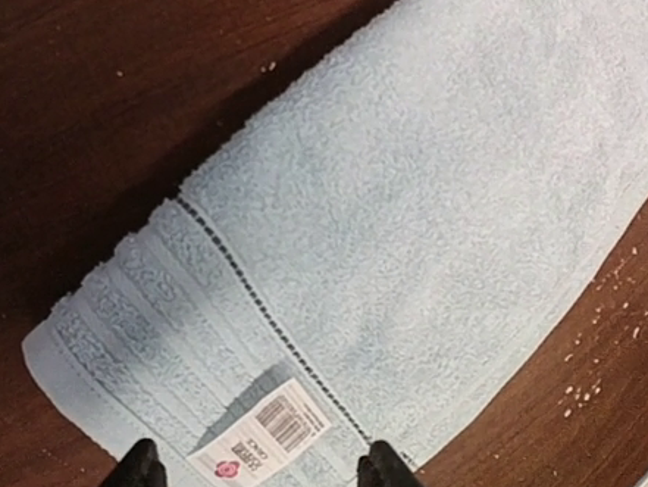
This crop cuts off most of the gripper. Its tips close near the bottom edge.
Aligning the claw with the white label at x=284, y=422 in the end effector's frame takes 1 centimeter to the right and 5 centimeters down.
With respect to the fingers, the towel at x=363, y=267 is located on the right.
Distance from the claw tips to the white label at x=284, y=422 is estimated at 8 centimeters.
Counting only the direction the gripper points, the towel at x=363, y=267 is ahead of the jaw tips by 9 centimeters.
